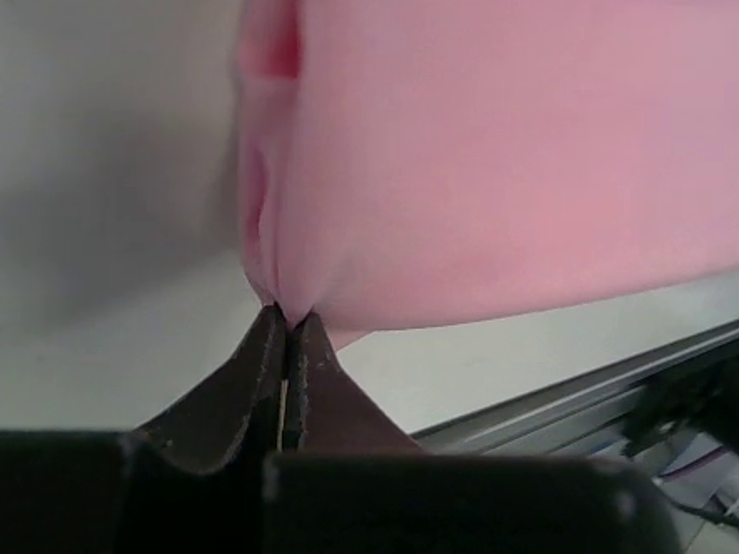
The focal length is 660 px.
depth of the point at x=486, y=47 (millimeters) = 160
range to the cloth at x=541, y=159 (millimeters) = 181
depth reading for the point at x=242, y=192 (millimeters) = 164
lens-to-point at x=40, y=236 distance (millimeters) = 141
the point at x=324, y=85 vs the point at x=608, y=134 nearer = point at x=324, y=85
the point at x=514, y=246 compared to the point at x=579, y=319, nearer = point at x=514, y=246
